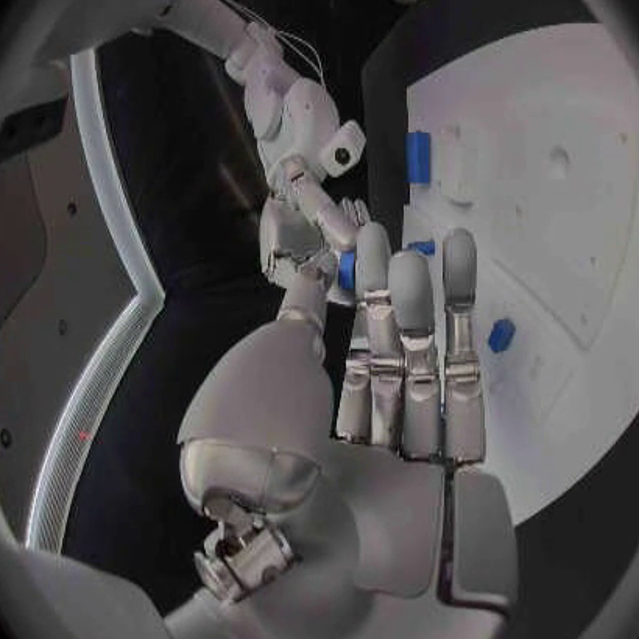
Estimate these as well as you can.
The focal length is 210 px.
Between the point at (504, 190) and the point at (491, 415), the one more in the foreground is the point at (504, 190).
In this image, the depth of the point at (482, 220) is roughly 0.17 m.
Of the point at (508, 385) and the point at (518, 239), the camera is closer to the point at (518, 239).
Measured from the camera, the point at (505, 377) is 0.16 m away.
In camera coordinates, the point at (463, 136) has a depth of 0.15 m.
